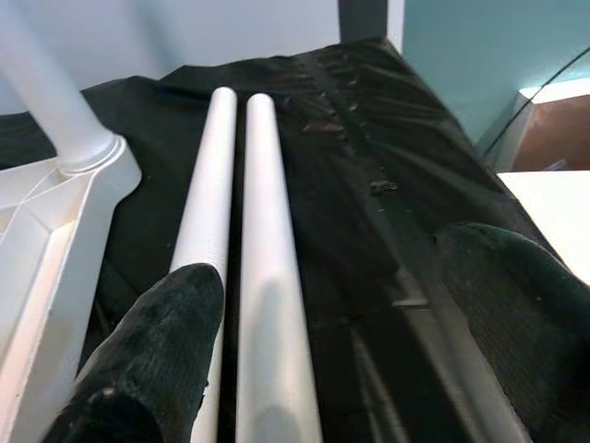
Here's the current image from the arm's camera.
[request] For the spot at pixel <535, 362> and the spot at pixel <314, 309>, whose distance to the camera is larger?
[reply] The spot at pixel <314, 309>.
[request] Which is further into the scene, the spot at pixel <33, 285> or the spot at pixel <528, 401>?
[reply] The spot at pixel <33, 285>.
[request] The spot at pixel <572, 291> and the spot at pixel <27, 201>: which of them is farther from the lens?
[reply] The spot at pixel <27, 201>.
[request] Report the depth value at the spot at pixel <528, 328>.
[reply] 0.066m.
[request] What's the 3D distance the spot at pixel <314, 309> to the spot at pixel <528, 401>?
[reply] 0.154m.
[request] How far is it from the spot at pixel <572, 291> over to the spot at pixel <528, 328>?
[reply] 0.010m.
